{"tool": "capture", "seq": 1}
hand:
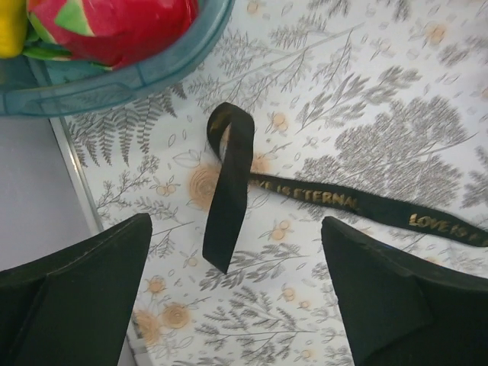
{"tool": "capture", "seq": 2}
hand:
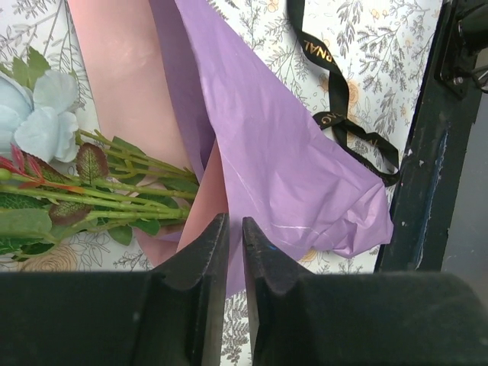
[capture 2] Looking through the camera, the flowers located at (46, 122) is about 0.166 m away.
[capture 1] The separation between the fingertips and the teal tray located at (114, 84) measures 0.127 m.
